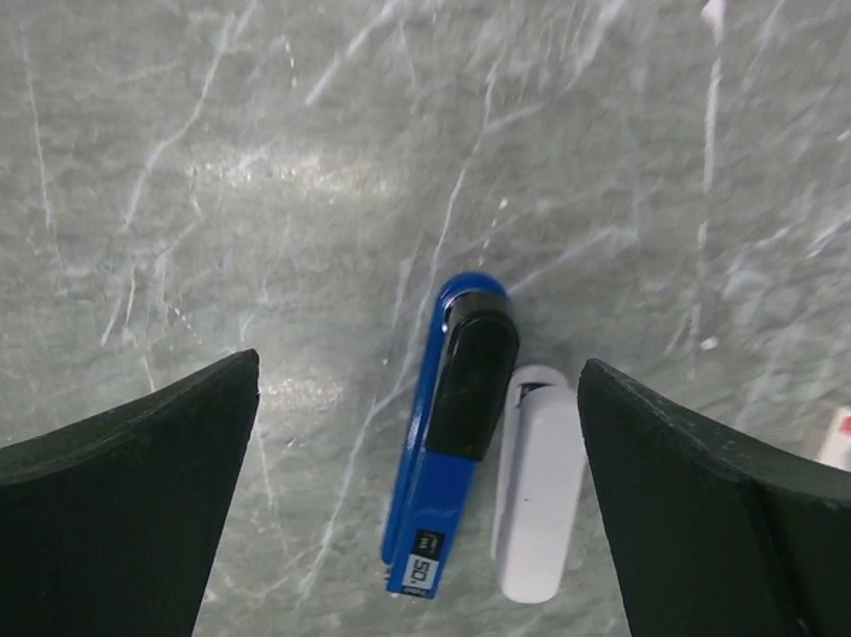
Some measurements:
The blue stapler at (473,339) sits 0.211 m from the camera.
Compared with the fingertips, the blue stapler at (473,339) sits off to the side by 0.019 m to the right.
